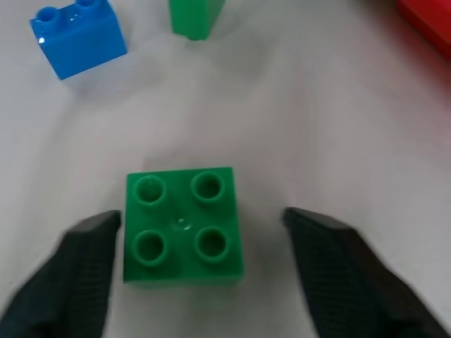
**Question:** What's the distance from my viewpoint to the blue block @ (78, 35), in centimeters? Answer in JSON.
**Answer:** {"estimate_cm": 13.0}

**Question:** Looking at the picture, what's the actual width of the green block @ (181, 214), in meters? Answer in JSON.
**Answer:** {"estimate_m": 0.033}

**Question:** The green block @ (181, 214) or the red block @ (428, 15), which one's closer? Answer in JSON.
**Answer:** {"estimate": "green block"}

